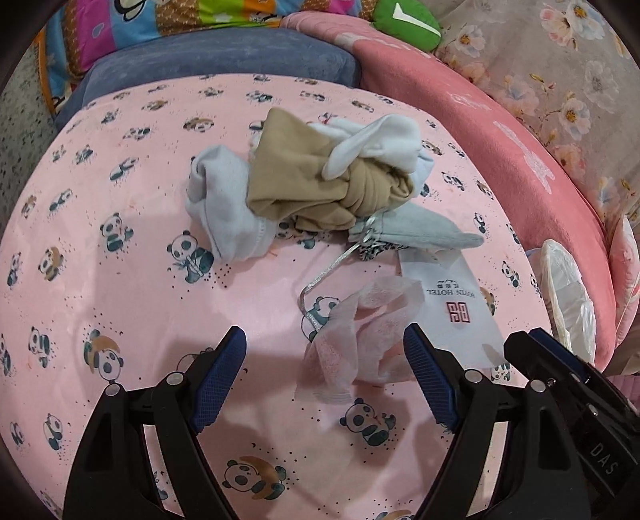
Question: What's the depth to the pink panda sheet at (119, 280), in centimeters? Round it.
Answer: 12 cm

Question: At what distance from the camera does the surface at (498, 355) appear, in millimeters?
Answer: 112 mm

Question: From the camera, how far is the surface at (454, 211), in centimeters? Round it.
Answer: 24 cm

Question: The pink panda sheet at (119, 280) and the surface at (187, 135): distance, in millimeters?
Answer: 154 mm

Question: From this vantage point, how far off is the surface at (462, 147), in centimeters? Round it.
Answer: 43 cm

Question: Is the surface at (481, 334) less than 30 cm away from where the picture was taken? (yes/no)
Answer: yes

